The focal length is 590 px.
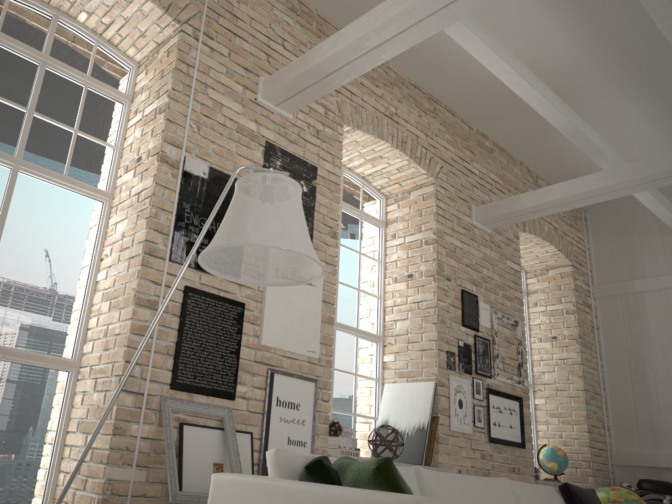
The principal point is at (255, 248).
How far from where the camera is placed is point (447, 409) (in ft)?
18.0

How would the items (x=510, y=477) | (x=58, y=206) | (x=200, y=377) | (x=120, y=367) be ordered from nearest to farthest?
(x=120, y=367)
(x=200, y=377)
(x=58, y=206)
(x=510, y=477)

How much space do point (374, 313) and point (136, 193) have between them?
3144mm

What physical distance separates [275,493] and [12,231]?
8.71ft

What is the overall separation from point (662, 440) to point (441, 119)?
16.0 feet

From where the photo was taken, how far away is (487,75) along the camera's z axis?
6.17 m

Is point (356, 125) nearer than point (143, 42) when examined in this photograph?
No

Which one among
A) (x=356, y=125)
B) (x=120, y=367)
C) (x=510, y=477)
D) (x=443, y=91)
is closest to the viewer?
(x=120, y=367)

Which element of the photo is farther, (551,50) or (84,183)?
(551,50)

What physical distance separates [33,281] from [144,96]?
1641mm

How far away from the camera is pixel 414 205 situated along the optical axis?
6339 mm

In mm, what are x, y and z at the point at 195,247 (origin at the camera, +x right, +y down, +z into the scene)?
(-210, -4, 2044)

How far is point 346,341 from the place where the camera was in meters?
5.83

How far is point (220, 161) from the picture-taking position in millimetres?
4332

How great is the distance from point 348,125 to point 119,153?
215 cm

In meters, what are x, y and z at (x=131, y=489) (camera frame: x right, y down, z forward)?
(-0.71, 1.38, 3.36)

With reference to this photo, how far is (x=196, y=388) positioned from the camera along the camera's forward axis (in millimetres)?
3761

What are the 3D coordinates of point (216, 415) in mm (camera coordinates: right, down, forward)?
(-255, 1081, 3806)

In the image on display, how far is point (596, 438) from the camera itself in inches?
291

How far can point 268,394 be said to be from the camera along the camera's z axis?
414 cm

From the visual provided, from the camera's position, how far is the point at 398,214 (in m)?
6.47

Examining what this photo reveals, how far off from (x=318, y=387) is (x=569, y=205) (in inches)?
136
